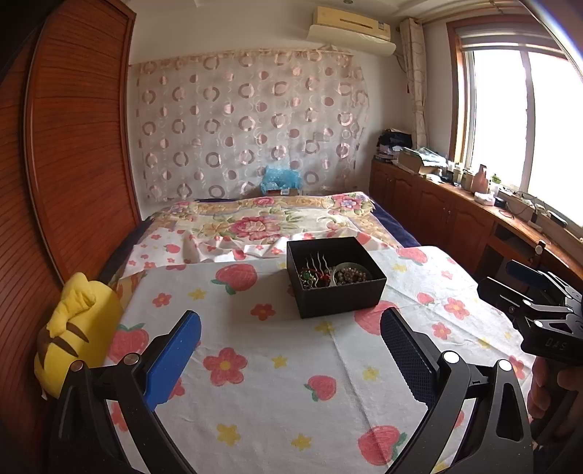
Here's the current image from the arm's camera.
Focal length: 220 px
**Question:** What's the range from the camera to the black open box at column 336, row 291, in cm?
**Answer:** ~29.3 cm

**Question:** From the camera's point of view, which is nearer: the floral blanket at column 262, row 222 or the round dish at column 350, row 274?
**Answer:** the round dish

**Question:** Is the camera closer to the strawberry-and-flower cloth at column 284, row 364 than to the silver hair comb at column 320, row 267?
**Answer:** yes

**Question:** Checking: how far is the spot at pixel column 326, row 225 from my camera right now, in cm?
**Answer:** ~121.1 cm

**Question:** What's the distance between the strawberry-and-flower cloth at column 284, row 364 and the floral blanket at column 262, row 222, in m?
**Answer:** ~1.038 m

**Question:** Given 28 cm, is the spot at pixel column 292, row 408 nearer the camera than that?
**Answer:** yes

